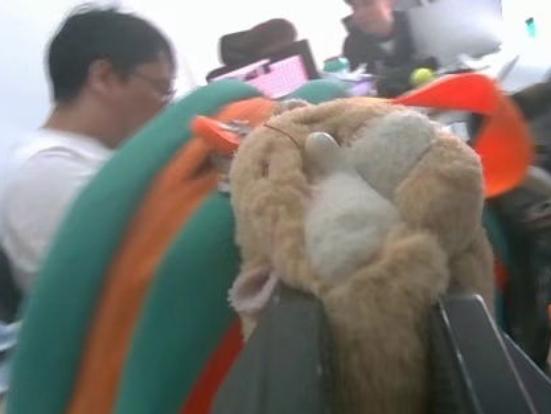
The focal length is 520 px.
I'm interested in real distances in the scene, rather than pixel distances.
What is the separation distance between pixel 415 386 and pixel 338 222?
2.8 cm

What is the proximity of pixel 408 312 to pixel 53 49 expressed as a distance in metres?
0.960

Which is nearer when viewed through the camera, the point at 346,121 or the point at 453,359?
the point at 453,359

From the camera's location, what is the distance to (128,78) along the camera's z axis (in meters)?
0.912

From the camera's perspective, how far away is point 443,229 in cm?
8.6

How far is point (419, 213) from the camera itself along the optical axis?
87 mm

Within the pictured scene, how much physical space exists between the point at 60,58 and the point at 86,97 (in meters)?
0.075

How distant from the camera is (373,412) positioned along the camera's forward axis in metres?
0.070

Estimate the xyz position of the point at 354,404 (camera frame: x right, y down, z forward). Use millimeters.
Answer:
(11, 28, 70)

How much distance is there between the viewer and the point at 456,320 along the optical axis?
0.227ft

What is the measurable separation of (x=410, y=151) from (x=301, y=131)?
0.88 inches

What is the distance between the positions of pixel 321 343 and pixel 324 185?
0.034m

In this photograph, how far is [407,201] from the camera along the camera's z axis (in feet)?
0.291

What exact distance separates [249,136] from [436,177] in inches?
1.55

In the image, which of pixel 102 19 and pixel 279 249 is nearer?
pixel 279 249

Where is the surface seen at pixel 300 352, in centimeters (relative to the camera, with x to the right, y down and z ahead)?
(0.3, 1.8, 6.5)

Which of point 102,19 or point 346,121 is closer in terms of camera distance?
point 346,121

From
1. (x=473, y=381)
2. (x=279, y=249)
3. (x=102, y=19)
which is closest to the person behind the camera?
(x=473, y=381)

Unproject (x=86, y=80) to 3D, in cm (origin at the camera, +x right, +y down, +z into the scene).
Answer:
(-31.5, -21.1, 90.4)

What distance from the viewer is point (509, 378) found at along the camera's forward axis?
0.061 m

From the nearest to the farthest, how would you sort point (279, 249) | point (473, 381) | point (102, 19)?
point (473, 381)
point (279, 249)
point (102, 19)

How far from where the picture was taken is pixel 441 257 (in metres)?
0.082

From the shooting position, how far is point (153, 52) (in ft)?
3.042
